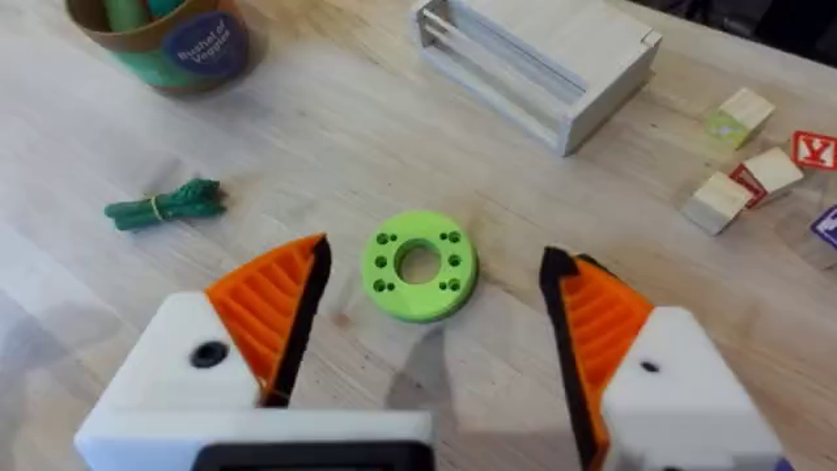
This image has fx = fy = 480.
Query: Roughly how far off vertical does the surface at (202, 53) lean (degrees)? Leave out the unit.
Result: 7
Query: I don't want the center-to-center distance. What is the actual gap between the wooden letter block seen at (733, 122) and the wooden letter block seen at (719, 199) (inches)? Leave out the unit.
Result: 1.8
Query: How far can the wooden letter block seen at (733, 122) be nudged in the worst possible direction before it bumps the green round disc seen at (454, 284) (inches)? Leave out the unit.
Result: 8.6
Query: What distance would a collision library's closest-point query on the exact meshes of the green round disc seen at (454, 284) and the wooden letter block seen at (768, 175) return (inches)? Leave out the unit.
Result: 8.0
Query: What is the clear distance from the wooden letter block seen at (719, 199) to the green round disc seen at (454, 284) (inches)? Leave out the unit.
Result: 6.3
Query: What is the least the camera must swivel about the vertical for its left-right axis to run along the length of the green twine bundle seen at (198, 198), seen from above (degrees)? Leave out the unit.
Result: 10
